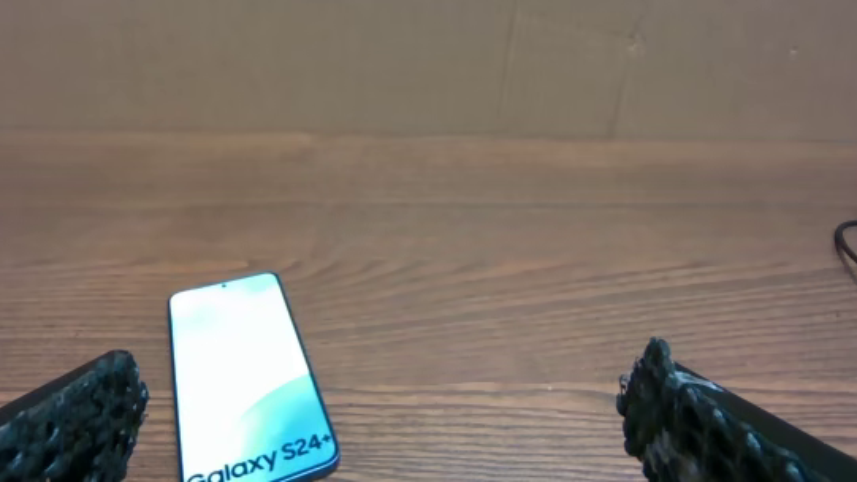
Moving straight along its axis, the tool tip reaches the level of the phone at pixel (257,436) after 10.8cm.
The up/down move of the end effector in its own frame that lines it up with the phone is 14.9cm down.
To center on the phone, the arm must translate left.
